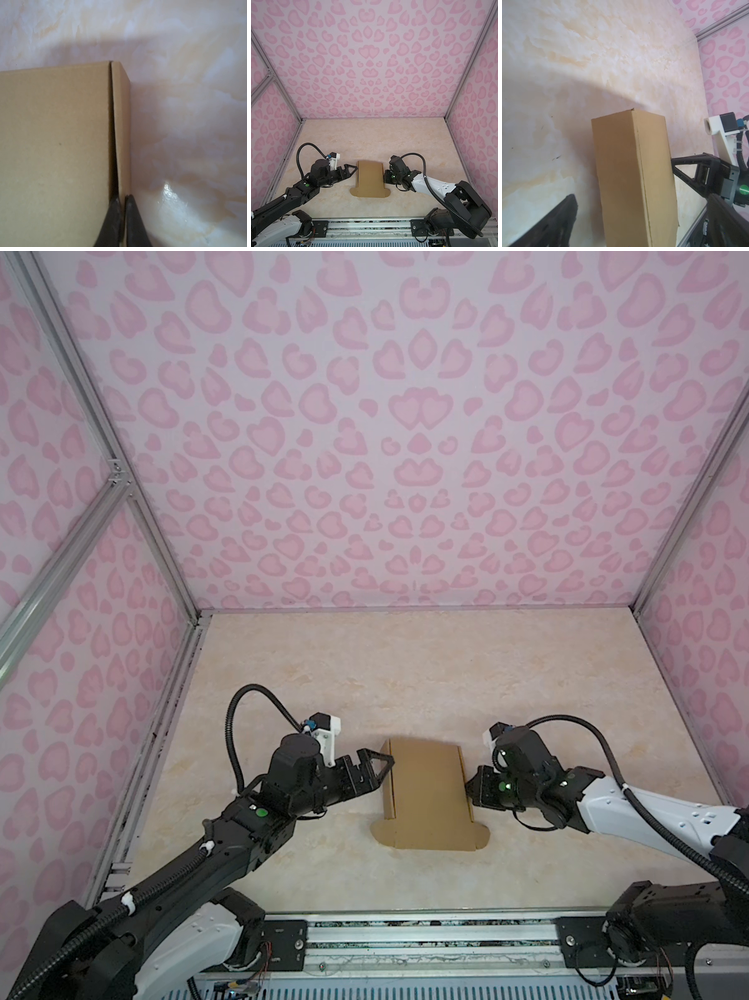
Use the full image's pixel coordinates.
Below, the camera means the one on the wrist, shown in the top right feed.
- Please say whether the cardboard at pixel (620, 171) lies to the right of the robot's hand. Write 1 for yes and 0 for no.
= 0
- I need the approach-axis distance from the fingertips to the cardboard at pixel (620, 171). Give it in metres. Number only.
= 0.037
